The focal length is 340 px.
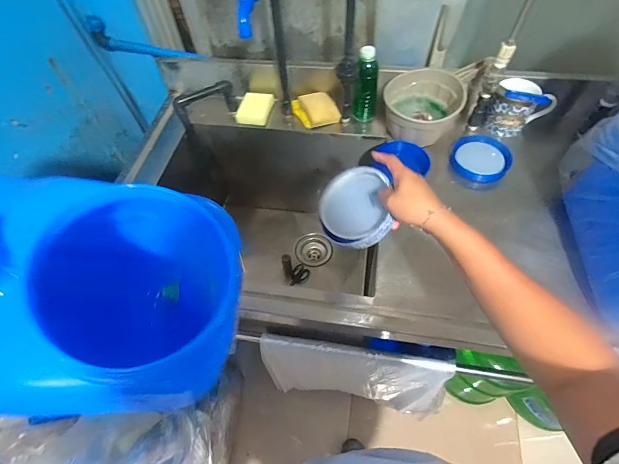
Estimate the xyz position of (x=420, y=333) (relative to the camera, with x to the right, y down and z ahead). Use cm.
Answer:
(19.5, 17.8, 59.4)

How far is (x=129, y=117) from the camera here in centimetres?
104.2

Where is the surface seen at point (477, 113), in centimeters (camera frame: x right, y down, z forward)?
(39.9, -28.3, 80.7)

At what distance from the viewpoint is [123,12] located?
2.808 feet

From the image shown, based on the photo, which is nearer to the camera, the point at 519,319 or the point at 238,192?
the point at 519,319

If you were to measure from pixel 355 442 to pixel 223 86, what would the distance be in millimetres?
1227

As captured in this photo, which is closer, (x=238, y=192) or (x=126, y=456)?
(x=126, y=456)

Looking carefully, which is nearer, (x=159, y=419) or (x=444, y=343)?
(x=444, y=343)

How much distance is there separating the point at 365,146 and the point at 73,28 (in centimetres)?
76.2

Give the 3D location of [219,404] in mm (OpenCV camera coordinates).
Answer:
(-288, 548, 1080)

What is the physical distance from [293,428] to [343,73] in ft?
6.766

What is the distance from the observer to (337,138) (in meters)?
0.896

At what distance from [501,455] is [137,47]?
1.903 m

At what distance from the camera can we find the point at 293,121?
35.55 inches

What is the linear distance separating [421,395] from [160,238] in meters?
0.976

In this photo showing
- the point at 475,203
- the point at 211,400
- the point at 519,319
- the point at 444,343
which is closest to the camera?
the point at 519,319

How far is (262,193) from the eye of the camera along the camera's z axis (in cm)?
112.0

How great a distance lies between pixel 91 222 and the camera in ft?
0.726

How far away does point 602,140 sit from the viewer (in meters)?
0.558

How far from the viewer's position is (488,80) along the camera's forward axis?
71.6 centimetres

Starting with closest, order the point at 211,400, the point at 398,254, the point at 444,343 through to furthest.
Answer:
the point at 444,343 → the point at 398,254 → the point at 211,400

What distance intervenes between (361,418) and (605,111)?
1227mm

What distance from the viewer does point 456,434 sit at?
139.3cm
